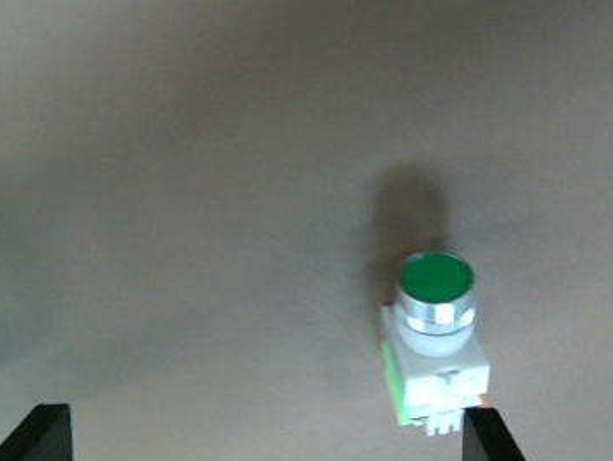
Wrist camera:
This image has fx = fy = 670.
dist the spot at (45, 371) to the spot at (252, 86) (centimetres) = 14
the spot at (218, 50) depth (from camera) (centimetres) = 18
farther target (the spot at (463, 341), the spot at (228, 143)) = spot at (463, 341)
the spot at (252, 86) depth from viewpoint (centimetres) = 19
